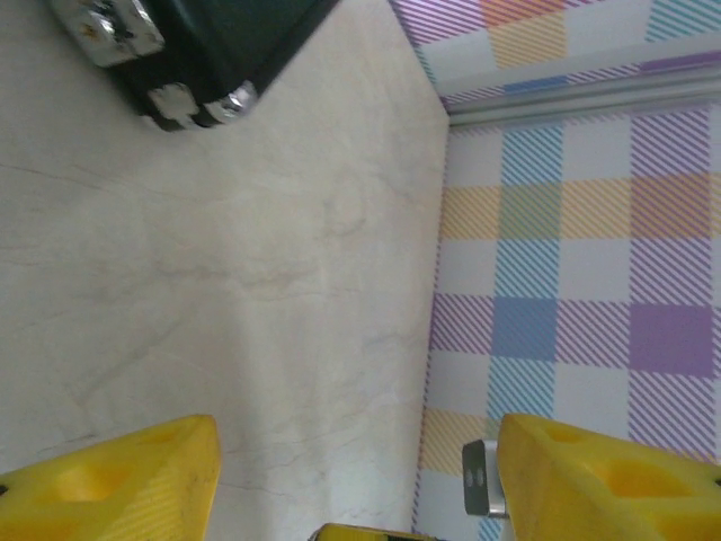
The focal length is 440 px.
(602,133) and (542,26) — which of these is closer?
(542,26)

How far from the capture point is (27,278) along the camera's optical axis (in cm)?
17.2

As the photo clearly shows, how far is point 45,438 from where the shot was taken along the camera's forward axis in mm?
180

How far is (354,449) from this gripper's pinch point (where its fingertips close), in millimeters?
363

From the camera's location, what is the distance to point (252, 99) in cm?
19.0

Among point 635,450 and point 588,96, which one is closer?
point 635,450

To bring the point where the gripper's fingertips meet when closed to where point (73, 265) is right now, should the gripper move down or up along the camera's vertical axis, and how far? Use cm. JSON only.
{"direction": "up", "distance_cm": 3.8}

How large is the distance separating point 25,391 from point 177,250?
0.307 ft

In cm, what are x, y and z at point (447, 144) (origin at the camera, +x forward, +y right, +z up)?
(74.3, 15.8, 21.4)

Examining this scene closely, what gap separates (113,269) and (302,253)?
6.16 inches

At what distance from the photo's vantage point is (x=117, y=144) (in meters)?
0.204

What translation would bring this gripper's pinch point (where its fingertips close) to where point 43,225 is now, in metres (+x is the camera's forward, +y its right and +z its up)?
(0.084, -0.126, 0.054)

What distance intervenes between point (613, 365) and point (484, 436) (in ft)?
0.647

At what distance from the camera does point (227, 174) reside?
267 millimetres

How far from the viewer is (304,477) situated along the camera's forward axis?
0.352 m

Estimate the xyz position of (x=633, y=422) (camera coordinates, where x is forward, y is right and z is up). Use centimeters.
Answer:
(55.4, 35.4, -19.0)

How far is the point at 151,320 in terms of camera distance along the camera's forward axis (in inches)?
8.79

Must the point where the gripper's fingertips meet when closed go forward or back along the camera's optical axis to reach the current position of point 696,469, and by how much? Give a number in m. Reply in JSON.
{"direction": "back", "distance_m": 0.026}

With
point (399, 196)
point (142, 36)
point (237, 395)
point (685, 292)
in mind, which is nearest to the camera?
point (142, 36)

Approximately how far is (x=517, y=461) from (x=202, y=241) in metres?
0.212

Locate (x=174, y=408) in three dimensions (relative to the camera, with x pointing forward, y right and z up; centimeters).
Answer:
(23.7, -9.7, -7.4)

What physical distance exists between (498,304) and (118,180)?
56.3cm

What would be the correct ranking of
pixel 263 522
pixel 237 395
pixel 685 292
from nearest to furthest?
pixel 237 395, pixel 263 522, pixel 685 292

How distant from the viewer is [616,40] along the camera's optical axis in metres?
0.544

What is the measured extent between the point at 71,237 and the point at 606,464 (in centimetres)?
20.4

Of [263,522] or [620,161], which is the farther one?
[620,161]

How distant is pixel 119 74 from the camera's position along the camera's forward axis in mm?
187
